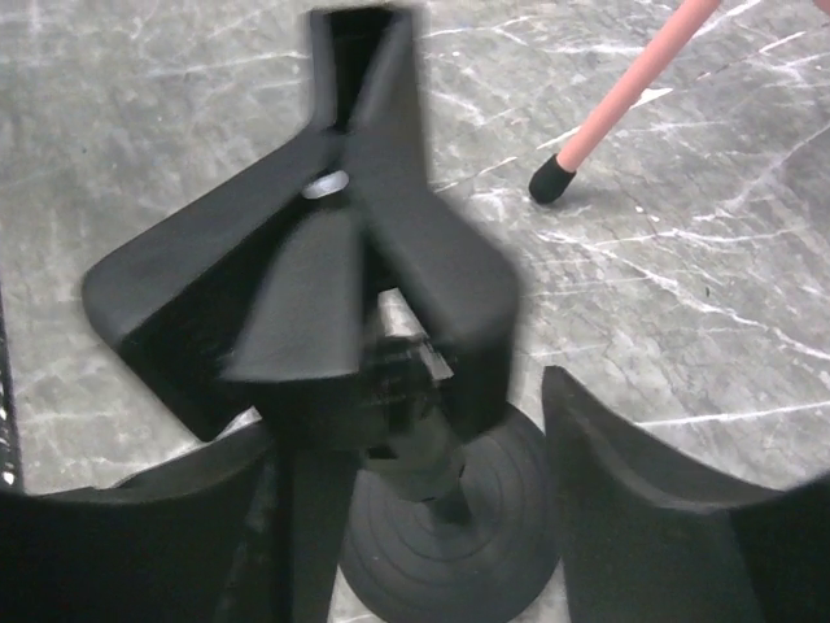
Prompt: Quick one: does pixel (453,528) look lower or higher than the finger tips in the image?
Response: lower

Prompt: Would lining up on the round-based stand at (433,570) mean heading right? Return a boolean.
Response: false

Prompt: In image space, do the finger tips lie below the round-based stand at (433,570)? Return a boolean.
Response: false

